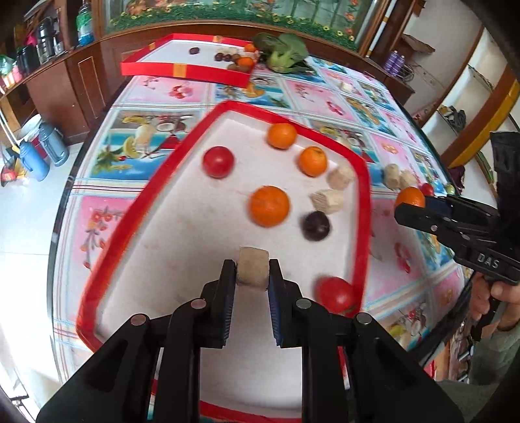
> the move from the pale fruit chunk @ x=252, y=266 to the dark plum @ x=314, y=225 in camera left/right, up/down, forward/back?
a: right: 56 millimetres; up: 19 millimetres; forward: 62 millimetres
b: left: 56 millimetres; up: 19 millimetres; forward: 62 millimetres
a
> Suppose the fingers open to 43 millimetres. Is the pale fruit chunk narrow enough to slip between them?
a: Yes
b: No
a
